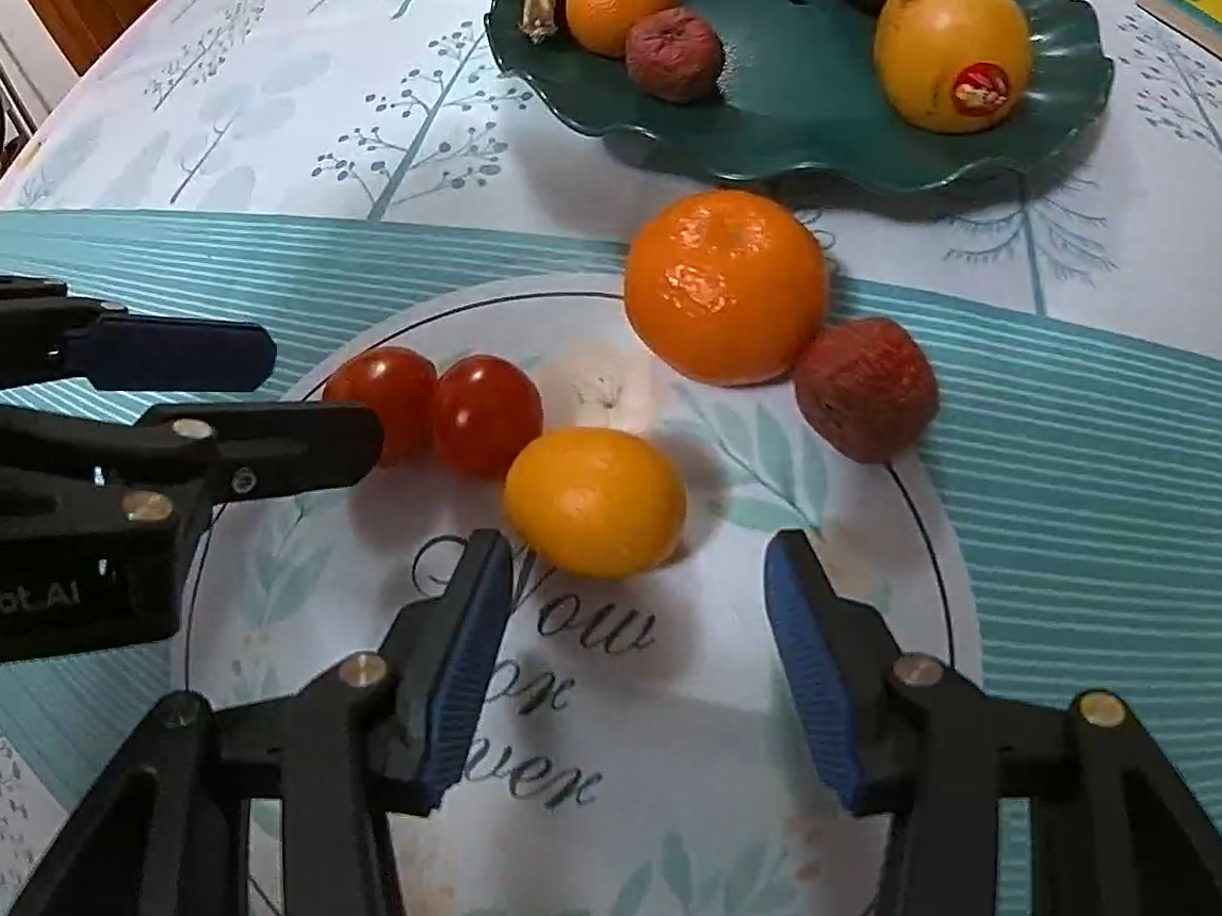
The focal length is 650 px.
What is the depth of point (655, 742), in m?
0.118
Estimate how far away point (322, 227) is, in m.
0.202
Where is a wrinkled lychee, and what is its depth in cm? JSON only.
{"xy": [866, 391], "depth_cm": 12.3}
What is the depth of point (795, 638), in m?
0.097
